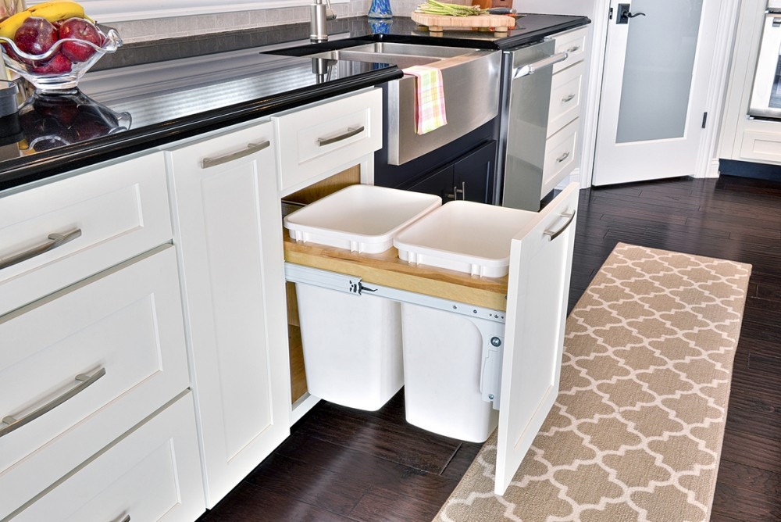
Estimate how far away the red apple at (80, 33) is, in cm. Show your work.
Edges: (59, 37), (104, 37)
Real span ~ 8.6 cm
Span in the image = 104 - 59 = 45 px
Focal length ~ 720 px
Depth = focal length * real span / span in the image = 720 * 8.6 / 45 = 137.6 cm
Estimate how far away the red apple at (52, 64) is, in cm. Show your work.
Edges: (32, 72), (64, 55)
Real span ~ 6.9 cm
Span in the image = sqrt((64 - 32)**2 + (72 - 55)**2) = 36 px
Depth = focal length * real span / span in the image = 720 * 6.9 / 36 = 138.0 cm
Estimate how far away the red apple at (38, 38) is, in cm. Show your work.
Edges: (48, 21), (23, 52)
Real span ~ 7.2 cm
Span in the image = sqrt((48 - 23)**2 + (52 - 21)**2) = 40 px
Depth = focal length * real span / span in the image = 720 * 7.2 / 40 = 129.6 cm
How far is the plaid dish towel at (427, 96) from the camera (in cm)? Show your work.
Edges: (420, 65), (434, 130)
Real span ~ 18.6 cm
Span in the image = sqrt((434 - 420)**2 + (130 - 65)**2) = 66 px
Depth = focal length * real span / span in the image = 720 * 18.6 / 66 = 202.9 cm
